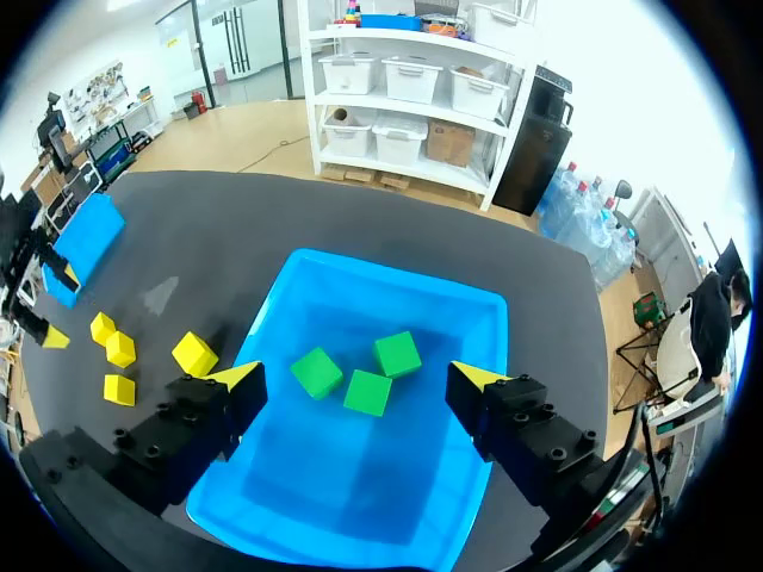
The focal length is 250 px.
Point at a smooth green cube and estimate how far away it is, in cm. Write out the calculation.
Pixel: (396, 352)
Edge pixels: (378, 362), (415, 348)
Apparent span = √((415 - 378)² + (362 - 348)²) = 40 px
Physical span ≈ 3.0 cm
Depth = focal length × physical span / apparent span = 250 × 3.0 / 40 = 18.8 cm
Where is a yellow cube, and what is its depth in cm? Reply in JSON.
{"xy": [194, 356], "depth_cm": 18.0}
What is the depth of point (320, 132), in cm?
132.9
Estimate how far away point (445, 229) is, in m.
0.303
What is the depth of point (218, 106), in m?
2.668
